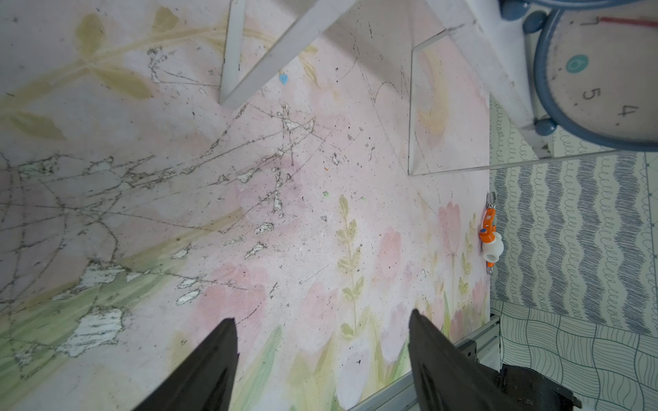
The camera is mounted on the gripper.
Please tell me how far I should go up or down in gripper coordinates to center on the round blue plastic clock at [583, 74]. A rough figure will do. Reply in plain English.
For the arm to point straight at the round blue plastic clock at [583, 74], its up/down shift in the gripper frame is 9 cm up.
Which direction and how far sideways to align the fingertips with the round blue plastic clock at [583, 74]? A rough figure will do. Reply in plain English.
The left/right displacement of the round blue plastic clock at [583, 74] relative to the tool tip is 17 cm to the right.
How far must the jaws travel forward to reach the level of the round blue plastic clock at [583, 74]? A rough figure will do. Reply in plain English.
Projected onto the approach axis, the distance from the fingertips to the round blue plastic clock at [583, 74] comes to 11 cm.
